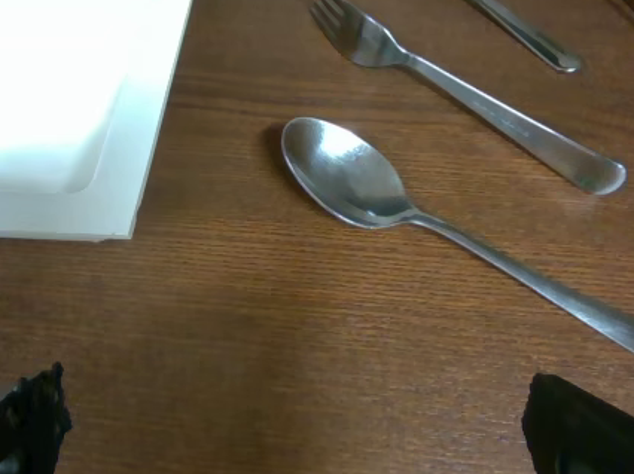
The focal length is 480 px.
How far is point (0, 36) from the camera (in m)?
0.285
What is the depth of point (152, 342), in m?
0.189
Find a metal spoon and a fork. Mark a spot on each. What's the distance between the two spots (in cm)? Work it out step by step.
Metal spoon: pixel (543, 48), depth ≈ 27.8 cm
Fork: pixel (359, 36), depth ≈ 26.8 cm
Difference across the image ≈ 10.9 cm
Depth difference = 27.8 - 26.8 = 1.0 cm
Straight-line distance = sqrt(difference across the image^2 + depth difference^2) = sqrt(10.9^2 + 1.0^2) = 10.9 cm
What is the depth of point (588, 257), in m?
0.210
